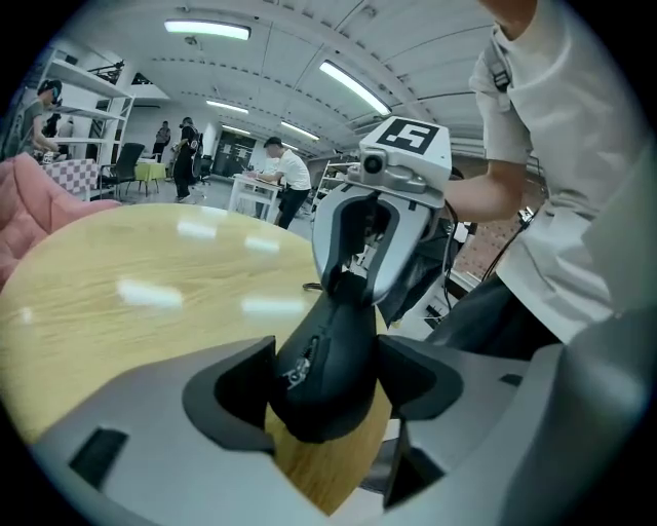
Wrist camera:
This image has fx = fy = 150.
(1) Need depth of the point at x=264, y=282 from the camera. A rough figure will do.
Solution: 21cm
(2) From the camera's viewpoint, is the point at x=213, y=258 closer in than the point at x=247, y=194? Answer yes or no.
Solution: yes
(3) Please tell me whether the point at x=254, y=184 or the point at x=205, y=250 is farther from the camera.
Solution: the point at x=254, y=184
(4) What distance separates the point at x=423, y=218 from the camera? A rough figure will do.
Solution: 12cm
